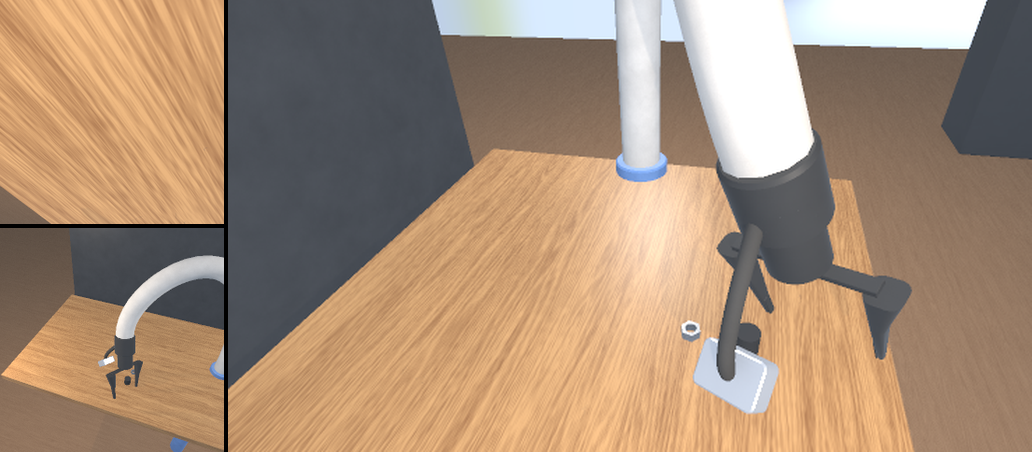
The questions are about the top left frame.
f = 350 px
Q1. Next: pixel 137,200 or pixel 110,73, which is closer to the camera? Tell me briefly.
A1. Closer: pixel 110,73

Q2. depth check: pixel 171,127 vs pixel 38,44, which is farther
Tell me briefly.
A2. Pixel 171,127 is more distant.

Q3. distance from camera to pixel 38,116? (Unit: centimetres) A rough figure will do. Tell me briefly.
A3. I'd estimate 14 centimeters.

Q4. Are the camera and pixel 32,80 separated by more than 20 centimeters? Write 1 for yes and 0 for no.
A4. 0

